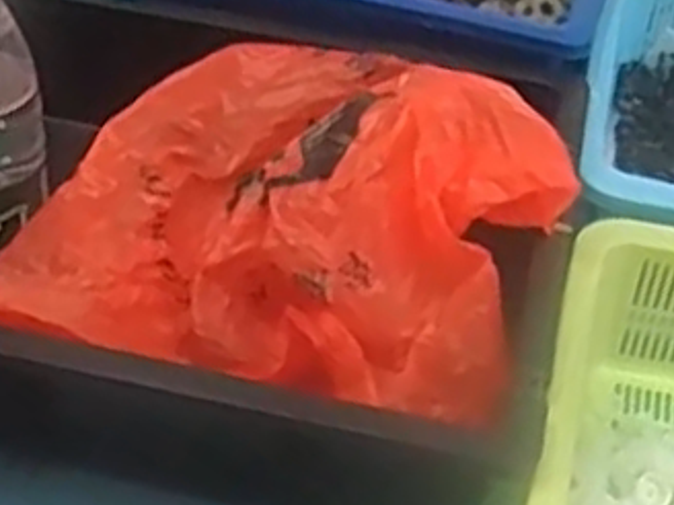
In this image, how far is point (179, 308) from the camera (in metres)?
0.58

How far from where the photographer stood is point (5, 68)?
1.735 ft

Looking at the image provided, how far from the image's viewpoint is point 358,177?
1.870ft

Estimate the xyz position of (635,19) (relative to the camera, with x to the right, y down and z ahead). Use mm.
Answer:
(218, -170, 886)

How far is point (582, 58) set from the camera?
73.5 centimetres

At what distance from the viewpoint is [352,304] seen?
55.7 centimetres

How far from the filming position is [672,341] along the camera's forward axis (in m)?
0.64

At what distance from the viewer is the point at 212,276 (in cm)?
58.8

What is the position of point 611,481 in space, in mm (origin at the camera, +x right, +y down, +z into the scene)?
(128, 107, 559)

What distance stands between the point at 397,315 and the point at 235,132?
0.532 feet

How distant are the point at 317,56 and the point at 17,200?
0.21 metres

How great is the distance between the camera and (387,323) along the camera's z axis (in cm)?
55.7

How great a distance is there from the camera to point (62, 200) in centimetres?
55.9

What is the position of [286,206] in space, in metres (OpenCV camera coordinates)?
(-0.024, -0.022, 0.583)

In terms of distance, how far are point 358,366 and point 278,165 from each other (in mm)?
120

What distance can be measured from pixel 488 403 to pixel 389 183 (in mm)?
112
